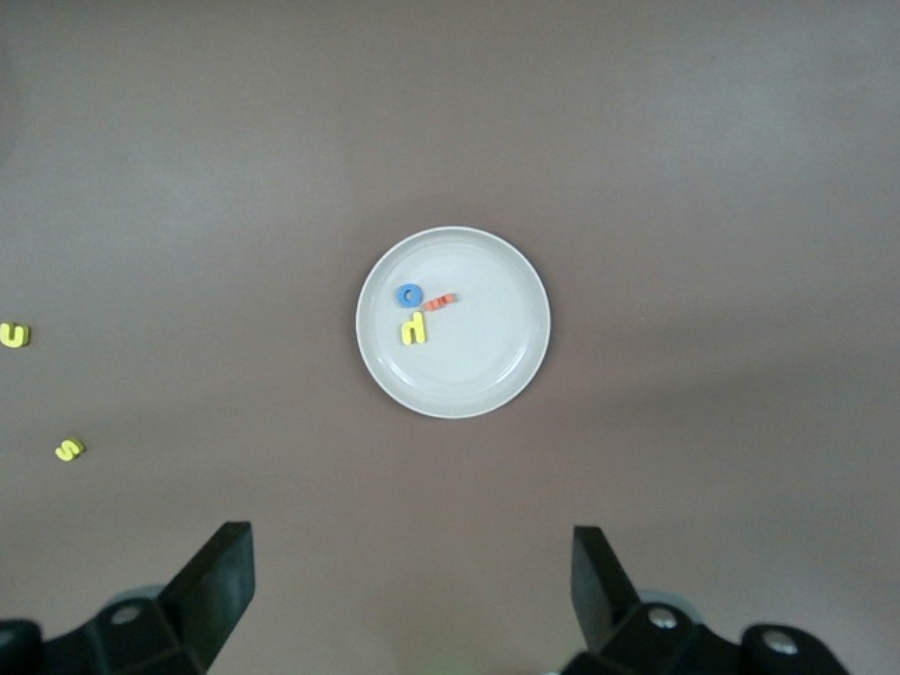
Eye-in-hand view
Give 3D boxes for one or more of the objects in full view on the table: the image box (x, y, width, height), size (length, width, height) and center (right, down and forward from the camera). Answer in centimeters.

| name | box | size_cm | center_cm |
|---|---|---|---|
| white plate | [356, 226, 194, 192] | [19.5, 19.4, 1.7] | [0.3, -1.3, 57.2] |

